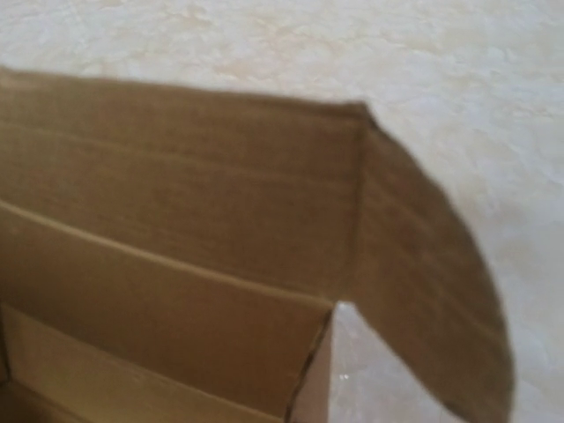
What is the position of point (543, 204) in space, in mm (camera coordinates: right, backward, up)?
(153, -237, 4)

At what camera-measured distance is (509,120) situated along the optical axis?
0.274 metres

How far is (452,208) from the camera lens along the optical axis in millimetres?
242

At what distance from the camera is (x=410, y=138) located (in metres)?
0.275

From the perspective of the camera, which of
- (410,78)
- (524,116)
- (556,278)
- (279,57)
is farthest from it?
(279,57)

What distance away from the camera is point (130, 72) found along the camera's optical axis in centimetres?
35.1

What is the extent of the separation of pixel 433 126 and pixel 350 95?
0.061 meters

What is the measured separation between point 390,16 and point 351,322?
0.262 meters

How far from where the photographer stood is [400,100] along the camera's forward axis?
29.4 cm

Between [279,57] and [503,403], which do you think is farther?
[279,57]

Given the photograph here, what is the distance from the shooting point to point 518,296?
0.689 ft

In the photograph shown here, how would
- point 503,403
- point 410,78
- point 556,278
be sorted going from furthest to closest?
point 410,78, point 556,278, point 503,403

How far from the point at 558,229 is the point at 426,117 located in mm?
109

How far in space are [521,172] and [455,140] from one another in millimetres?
45

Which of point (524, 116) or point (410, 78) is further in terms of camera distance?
point (410, 78)

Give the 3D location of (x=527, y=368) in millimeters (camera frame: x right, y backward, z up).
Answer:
(118, -190, -74)

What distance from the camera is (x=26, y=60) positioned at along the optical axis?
1.287ft

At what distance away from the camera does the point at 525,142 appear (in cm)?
26.2

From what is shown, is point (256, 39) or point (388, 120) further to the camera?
point (256, 39)

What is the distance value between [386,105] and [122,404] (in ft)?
0.779

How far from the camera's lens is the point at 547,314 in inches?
7.97

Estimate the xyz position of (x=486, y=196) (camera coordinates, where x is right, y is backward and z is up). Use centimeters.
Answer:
(12.0, -24.4, 0.9)

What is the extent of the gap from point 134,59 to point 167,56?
0.031 m
